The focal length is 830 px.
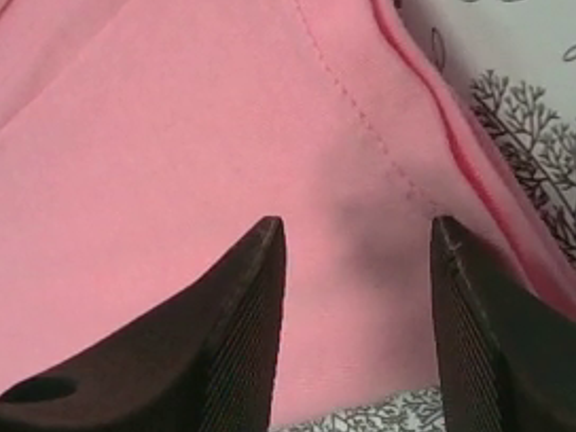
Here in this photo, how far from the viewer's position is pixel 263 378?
0.389 feet

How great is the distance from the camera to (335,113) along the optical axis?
160 mm

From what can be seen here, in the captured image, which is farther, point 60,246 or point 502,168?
point 60,246

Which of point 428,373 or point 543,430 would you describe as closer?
point 543,430

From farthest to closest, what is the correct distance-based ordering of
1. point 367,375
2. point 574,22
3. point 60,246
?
point 60,246 > point 367,375 > point 574,22

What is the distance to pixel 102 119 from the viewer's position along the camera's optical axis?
0.213 metres

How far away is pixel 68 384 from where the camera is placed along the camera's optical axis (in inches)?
3.10

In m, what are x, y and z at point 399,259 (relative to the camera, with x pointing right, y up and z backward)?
(0.022, -0.008, -0.162)

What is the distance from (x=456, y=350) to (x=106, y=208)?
0.139 meters

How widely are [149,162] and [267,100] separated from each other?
47 millimetres

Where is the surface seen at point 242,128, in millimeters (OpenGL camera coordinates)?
(-10, 19, -180)

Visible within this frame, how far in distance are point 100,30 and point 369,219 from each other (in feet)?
0.283

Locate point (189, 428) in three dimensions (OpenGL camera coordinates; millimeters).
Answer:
(-8, -18, -73)

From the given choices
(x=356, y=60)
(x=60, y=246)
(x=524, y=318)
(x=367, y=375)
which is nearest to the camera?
(x=524, y=318)

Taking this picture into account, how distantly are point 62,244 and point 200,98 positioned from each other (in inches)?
3.33

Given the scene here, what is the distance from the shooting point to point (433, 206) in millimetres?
153

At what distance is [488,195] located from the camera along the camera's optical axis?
14.0cm

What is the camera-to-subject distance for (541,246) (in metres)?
0.135

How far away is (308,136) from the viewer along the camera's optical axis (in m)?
0.167

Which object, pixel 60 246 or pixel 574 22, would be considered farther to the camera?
pixel 60 246

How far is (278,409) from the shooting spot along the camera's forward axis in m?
0.199

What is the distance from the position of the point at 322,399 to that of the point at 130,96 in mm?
84

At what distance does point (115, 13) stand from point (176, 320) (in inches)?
4.69
